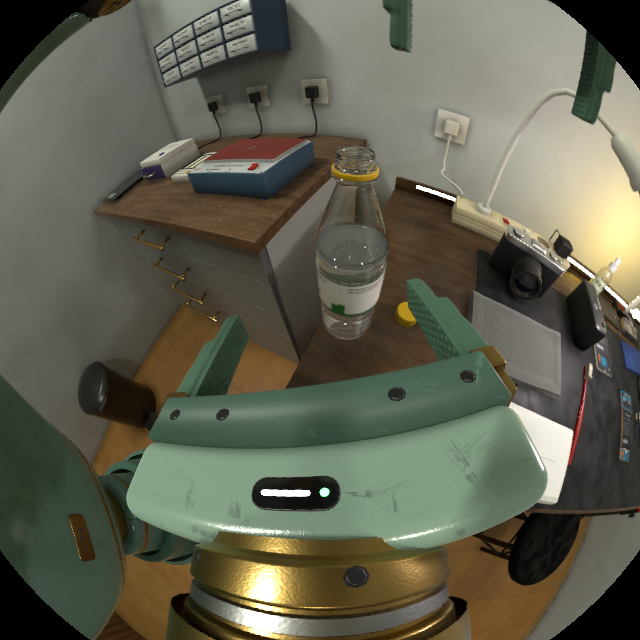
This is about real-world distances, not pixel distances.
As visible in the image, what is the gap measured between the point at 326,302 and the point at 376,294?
0.050 metres

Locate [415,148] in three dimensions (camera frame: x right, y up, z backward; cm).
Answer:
(26.8, 48.1, -50.8)

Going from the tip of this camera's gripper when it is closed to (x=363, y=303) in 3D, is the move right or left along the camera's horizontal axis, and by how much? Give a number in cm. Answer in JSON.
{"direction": "right", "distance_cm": 3.9}

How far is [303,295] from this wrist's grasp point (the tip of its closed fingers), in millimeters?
509

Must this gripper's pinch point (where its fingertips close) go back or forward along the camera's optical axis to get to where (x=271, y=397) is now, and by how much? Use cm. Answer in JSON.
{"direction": "back", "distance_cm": 8.6}

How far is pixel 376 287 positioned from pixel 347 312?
0.039 m

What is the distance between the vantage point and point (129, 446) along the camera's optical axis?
33.62 inches

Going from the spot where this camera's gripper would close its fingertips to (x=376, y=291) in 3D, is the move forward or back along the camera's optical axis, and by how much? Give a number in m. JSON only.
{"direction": "forward", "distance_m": 0.063}

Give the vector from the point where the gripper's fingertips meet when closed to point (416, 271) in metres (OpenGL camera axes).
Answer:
(0.148, 0.069, -0.190)

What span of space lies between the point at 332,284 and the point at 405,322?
0.137 metres

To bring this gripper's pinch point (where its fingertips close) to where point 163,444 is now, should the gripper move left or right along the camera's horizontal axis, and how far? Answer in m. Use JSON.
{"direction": "left", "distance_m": 0.051}

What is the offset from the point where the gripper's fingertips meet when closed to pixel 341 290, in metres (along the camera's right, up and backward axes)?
(0.017, 0.019, -0.050)

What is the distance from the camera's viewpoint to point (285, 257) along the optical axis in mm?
482

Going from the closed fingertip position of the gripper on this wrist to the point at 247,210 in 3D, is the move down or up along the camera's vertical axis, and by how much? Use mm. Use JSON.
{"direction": "up", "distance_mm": 184}

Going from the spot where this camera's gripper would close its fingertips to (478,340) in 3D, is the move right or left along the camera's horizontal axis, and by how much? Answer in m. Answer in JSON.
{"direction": "right", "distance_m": 0.062}

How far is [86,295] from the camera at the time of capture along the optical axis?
674 millimetres

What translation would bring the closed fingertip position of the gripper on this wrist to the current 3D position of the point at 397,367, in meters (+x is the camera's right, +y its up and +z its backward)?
(0.091, -0.063, -0.118)

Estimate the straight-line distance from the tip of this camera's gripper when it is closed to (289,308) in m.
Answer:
0.455

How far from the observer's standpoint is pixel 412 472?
1.49 inches

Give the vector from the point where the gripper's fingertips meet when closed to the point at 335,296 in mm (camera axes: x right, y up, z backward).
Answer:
(12, 15, -62)
